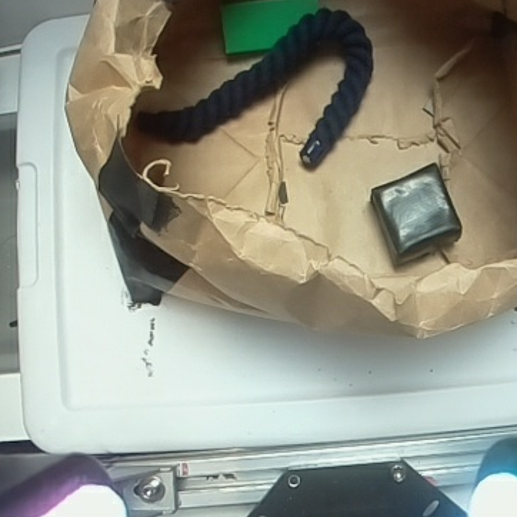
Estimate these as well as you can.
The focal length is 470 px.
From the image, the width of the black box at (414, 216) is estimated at 4.3 cm.
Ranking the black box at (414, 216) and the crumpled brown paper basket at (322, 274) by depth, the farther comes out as the black box.
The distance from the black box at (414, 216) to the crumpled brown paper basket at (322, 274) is 12.5 cm.
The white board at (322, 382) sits 29.1 cm from the camera.
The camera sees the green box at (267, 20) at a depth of 29.2 cm.
